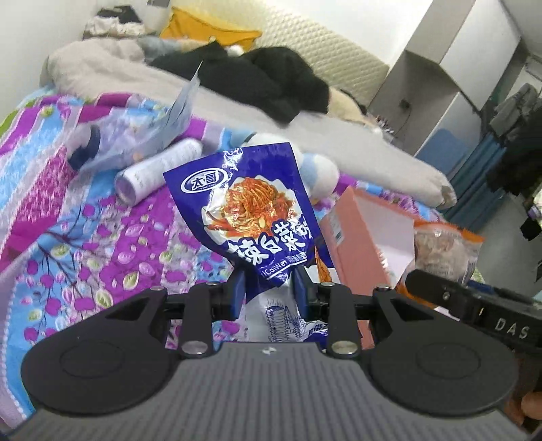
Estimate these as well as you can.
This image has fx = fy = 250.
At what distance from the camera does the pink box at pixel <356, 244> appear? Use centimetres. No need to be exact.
It's 42 centimetres away.
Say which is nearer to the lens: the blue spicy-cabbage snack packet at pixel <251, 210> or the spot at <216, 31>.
The blue spicy-cabbage snack packet at pixel <251, 210> is nearer the lens.
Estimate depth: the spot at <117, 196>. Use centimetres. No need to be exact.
About 37 centimetres.
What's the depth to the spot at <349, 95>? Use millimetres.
Maybe 1623 millimetres.
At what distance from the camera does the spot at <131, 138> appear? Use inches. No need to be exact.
Depth: 16 inches.
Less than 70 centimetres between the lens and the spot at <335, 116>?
No.
